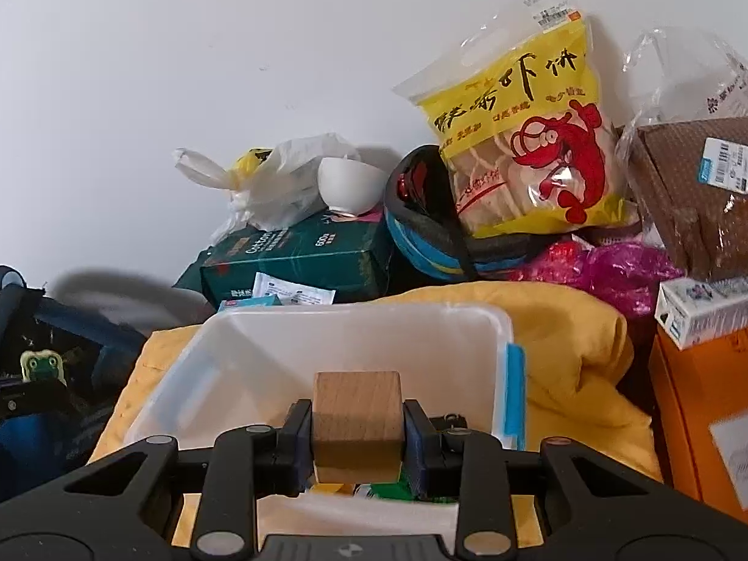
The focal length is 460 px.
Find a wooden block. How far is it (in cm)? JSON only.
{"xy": [358, 426], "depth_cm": 12.2}
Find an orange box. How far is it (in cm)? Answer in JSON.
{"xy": [695, 393], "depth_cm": 28.8}
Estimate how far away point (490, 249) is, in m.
0.516
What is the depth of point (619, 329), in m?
0.363
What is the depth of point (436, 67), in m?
0.546
